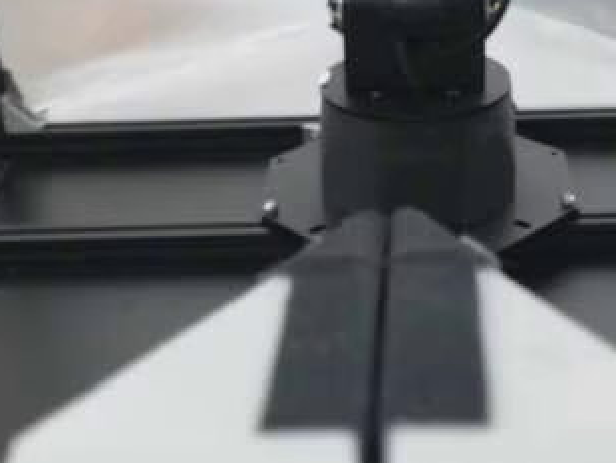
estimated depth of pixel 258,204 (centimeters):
89.4
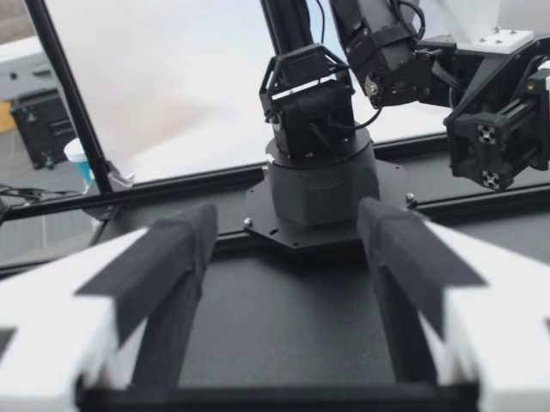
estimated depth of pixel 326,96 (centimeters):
54.5
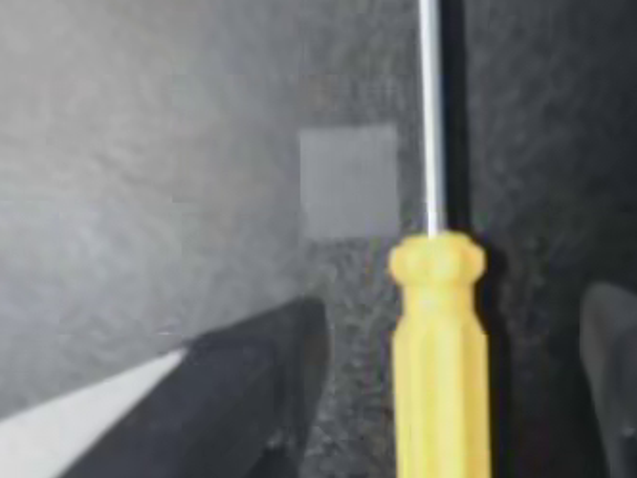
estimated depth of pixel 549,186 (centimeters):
22.6
